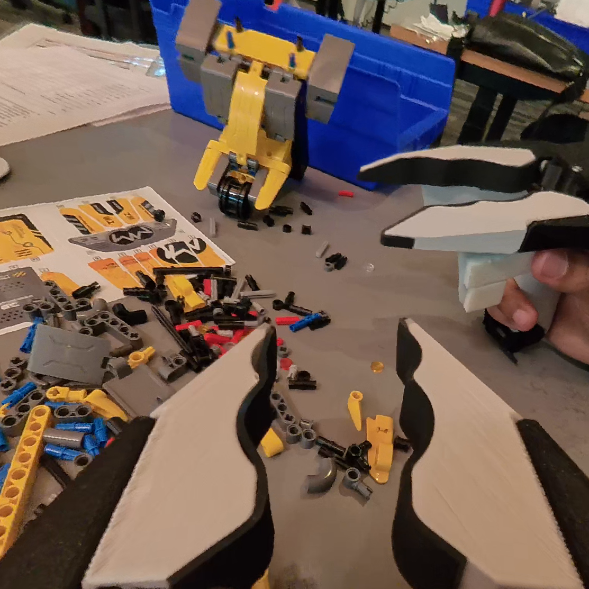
Question: how much behind the grey table at (x=460, y=338) is point (x=184, y=20)
[A] 207 mm
[B] 118 mm
[C] 68 mm
Answer: C

Question: Find the distance between the blue bin at (x=383, y=85) and the grey table at (x=460, y=338).
[A] 165 mm
[B] 244 mm
Answer: B

Question: Check whether the distance from the camera to the blue bin at (x=383, y=85) is below 800 mm.
[A] Yes
[B] No
Answer: A

Question: hey which is further back, point (x=504, y=329) or point (x=411, y=87)
[A] point (x=504, y=329)
[B] point (x=411, y=87)
Answer: B

Question: Note to self: check how much farther point (x=293, y=84) is from the camera than point (x=503, y=310).
[A] 131 mm
[B] 81 mm
Answer: B

Question: What's the depth to point (x=383, y=262)?
[A] 172 mm
[B] 370 mm
[C] 80 mm
Answer: B

Question: Find the depth of point (x=3, y=182).
[A] 53 mm
[B] 376 mm
[C] 196 mm
[D] 102 mm
Answer: B

